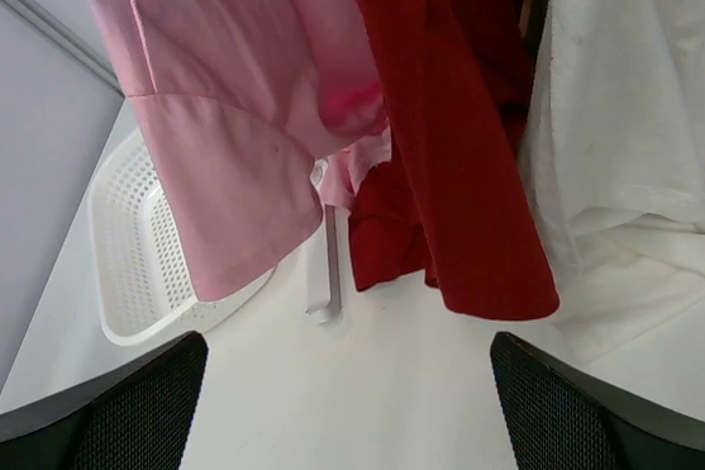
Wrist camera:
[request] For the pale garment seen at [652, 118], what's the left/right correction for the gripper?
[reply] right by 13.7 centimeters
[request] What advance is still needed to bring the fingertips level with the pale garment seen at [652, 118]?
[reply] 11.4 centimeters
